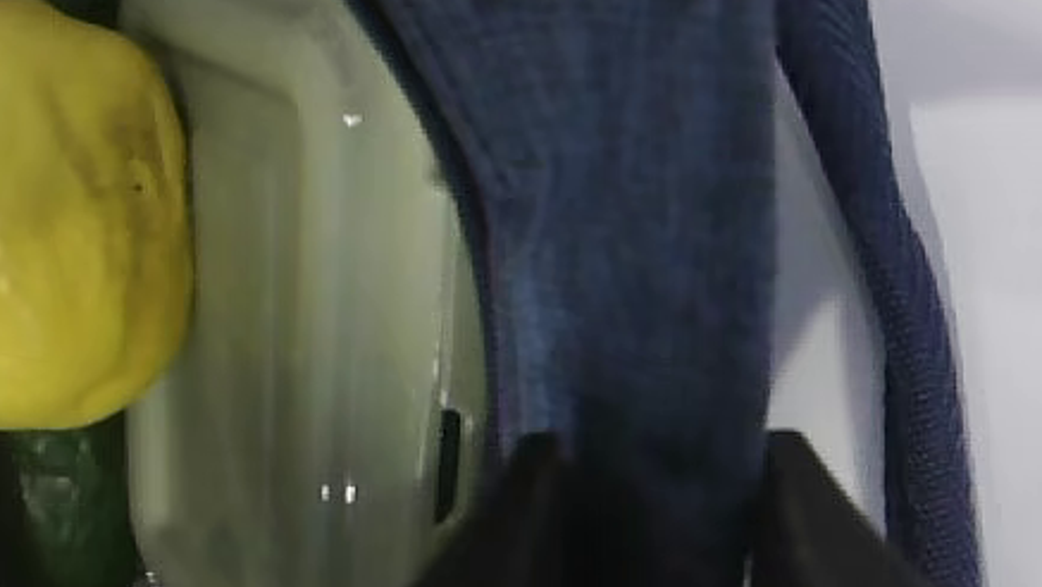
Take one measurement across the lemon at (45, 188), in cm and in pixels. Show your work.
Actual size: about 6.8 cm
Endpoints: (45, 3), (45, 428)
Size in the image = 428 - 3 = 425 px
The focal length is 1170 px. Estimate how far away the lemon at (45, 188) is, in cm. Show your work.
Distance = focal length * actual size / size in the image = 1170 * 6.8 / 425 = 18.7 cm
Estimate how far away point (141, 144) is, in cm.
19.0
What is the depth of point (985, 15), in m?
0.175
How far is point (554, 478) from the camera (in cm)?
10.9
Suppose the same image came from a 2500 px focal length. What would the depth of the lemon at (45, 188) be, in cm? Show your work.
Distance = focal length * actual size / size in the image = 2500 * 6.8 / 425 = 40.0 cm
